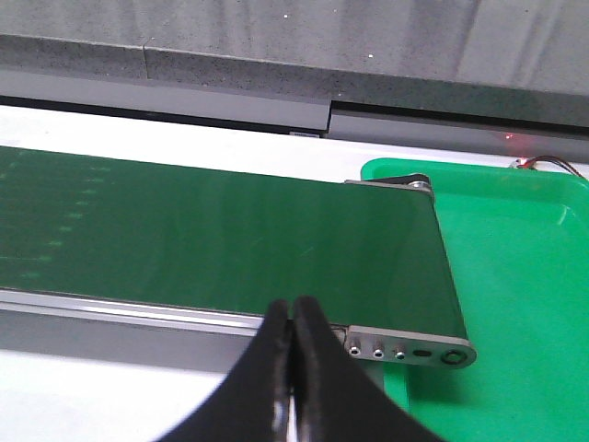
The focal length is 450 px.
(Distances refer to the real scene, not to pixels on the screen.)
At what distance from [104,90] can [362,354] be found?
18.04 inches

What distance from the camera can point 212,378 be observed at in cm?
32.5

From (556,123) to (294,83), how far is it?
1.060ft

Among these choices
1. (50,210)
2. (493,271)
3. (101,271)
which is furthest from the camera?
(493,271)

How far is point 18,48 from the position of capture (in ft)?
1.74

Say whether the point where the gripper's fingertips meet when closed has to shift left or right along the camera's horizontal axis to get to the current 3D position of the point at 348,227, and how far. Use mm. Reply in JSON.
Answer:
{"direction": "right", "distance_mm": 42}

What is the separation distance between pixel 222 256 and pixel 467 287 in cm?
22.5

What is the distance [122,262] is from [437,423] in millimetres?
239

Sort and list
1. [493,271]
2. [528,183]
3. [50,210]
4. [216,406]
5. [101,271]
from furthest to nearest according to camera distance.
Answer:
1. [528,183]
2. [493,271]
3. [50,210]
4. [101,271]
5. [216,406]

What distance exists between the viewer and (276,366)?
0.08 meters

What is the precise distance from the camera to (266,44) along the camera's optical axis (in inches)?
21.66

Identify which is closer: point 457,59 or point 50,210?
point 50,210

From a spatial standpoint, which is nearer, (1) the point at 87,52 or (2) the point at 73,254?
(2) the point at 73,254

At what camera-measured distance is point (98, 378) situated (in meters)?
0.32

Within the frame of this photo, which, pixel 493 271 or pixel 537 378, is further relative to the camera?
pixel 493 271

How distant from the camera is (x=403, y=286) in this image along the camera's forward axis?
0.31m

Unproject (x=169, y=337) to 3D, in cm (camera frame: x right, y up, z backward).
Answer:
(-9.1, -9.5, -34.0)

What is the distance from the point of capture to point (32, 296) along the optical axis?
285mm

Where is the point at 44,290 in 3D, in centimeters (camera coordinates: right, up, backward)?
(-15.5, -5.0, -28.7)

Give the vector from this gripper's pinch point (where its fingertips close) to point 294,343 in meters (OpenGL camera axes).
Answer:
(-0.002, 0.006, 0.027)

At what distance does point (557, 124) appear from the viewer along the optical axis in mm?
560

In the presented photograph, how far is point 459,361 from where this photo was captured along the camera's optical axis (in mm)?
286

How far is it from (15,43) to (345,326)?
0.50 metres

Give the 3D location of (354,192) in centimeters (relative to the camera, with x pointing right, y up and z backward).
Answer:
(5.4, 1.5, -38.7)

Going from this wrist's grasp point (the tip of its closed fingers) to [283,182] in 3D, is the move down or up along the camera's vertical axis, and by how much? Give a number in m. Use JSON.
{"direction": "up", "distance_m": 0.056}

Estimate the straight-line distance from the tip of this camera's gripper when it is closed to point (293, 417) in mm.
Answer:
53

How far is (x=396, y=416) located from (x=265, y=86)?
1.648ft
